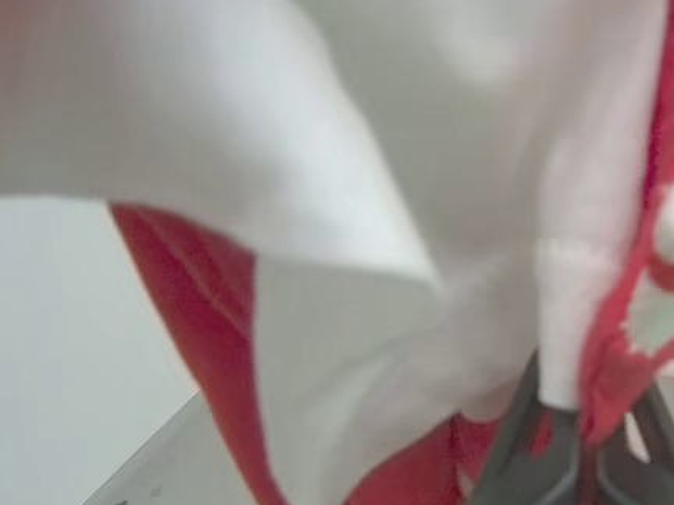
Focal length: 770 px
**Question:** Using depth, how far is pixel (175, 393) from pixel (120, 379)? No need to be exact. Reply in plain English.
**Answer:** The distance separating pixel (175, 393) and pixel (120, 379) is roughly 7 cm.

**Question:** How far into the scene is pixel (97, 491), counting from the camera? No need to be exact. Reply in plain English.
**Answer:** Pixel (97, 491) sits 87 cm from the camera.

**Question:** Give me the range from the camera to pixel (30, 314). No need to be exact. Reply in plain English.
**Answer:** The range from the camera to pixel (30, 314) is 83 cm.

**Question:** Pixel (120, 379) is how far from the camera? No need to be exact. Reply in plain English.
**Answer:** Pixel (120, 379) sits 89 cm from the camera.

